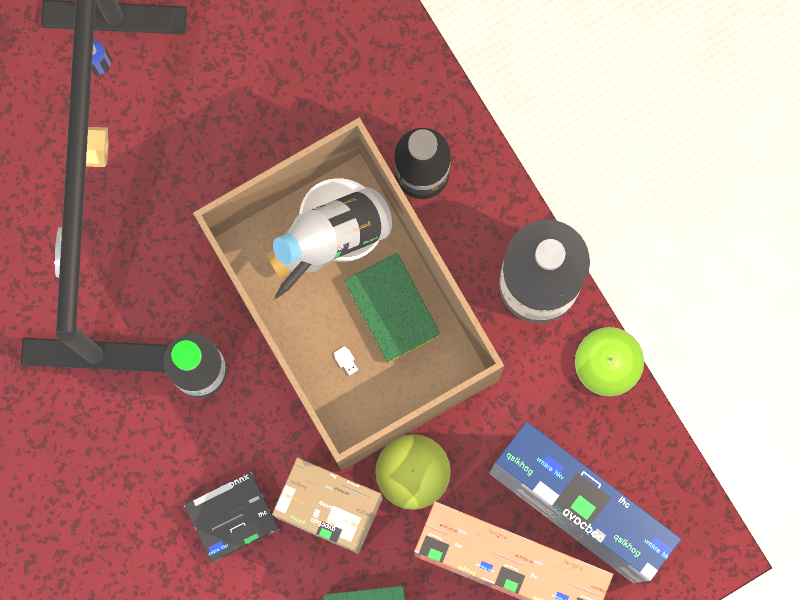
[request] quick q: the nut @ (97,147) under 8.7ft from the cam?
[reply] no
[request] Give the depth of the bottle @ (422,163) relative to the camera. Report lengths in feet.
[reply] 11.7
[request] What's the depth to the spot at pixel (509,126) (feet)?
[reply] 14.7
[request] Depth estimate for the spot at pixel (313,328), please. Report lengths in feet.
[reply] 12.2
